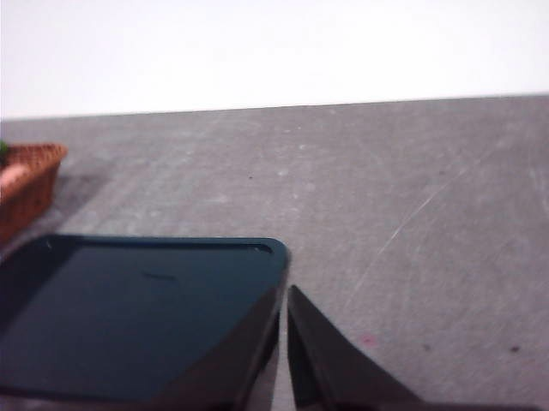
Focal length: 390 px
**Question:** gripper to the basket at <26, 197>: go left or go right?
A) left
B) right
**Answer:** A) left

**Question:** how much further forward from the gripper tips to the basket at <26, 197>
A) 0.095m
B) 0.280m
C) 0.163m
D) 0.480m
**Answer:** B) 0.280m

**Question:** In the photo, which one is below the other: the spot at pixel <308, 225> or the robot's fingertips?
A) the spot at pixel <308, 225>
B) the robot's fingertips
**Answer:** B) the robot's fingertips

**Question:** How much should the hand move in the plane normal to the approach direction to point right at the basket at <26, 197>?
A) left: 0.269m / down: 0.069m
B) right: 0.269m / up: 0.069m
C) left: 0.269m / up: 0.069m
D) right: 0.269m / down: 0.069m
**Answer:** A) left: 0.269m / down: 0.069m

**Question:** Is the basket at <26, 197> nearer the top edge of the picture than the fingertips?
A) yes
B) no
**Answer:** A) yes

